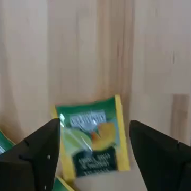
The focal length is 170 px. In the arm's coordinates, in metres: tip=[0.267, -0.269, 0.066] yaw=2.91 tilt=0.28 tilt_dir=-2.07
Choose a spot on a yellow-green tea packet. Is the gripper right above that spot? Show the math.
Yellow-green tea packet: pixel (91, 140)
Where the gripper would land: (87, 111)
Gap right in the picture ≈ 0.004 m
Gap up in the picture ≈ -0.030 m
Picture right, in the arm's axes = (cos(yaw), sin(yaw)) = (cos(2.91), sin(2.91)) = (-0.973, 0.230)
Picture up, in the arm's axes = (-sin(yaw), cos(yaw)) = (-0.230, -0.973)
Move = gap right × picture right + gap up × picture up = 0.004 × (-0.973, 0.230) + (-0.030) × (-0.230, -0.973) = (0.003, 0.030) m
New position = tip + move = (0.267, -0.269) + (0.003, 0.030) = (0.270, -0.239) m
Length of the move = √(0.003² + 0.030²) = 0.030 m
Lined up (within 0.02 m)? 0.030 ≥ 0.02, so no
